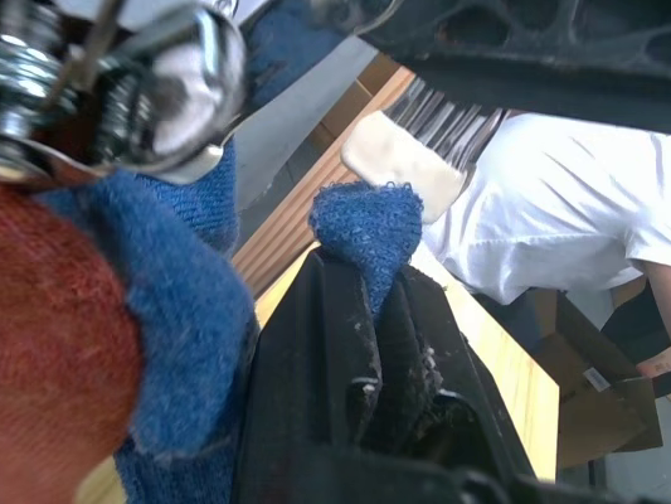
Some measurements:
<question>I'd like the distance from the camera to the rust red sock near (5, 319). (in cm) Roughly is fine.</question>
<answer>roughly 6 centimeters</answer>
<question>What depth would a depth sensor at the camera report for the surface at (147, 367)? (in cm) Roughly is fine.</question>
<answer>roughly 7 centimeters</answer>
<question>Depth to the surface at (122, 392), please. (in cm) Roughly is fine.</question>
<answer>roughly 7 centimeters</answer>
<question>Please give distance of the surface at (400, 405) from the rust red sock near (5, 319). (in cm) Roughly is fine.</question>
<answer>roughly 5 centimeters</answer>
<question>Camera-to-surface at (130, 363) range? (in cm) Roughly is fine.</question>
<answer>roughly 6 centimeters</answer>
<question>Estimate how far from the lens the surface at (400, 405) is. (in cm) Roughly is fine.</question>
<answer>roughly 6 centimeters</answer>
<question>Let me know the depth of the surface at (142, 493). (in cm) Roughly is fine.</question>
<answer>roughly 8 centimeters</answer>
